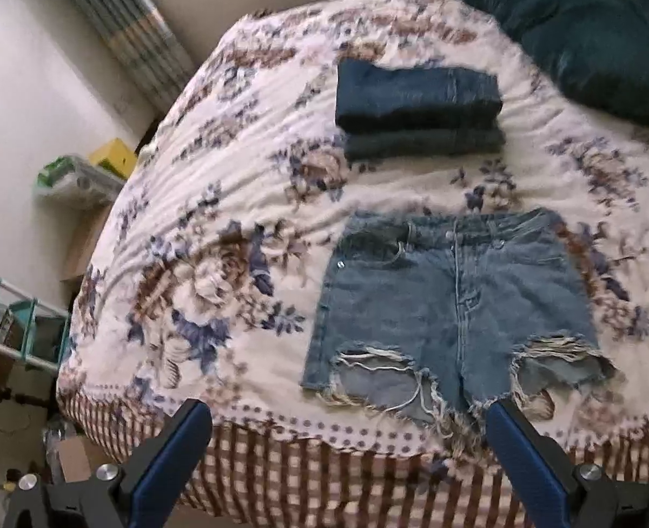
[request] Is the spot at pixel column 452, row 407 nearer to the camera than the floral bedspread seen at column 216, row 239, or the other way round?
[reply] The spot at pixel column 452, row 407
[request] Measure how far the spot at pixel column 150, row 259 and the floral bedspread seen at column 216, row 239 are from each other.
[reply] Approximately 7.3 inches
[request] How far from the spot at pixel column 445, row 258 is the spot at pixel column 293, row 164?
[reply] Approximately 14.3 inches
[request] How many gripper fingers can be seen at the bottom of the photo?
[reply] Two gripper fingers can be seen.
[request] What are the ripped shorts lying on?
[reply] The ripped shorts are lying on a bed with a flowered cover.
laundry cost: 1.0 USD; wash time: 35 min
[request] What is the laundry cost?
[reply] 1.0 USD
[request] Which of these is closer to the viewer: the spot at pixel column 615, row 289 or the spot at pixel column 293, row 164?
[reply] The spot at pixel column 615, row 289
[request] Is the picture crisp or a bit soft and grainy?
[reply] It is a bit soft and grainy.
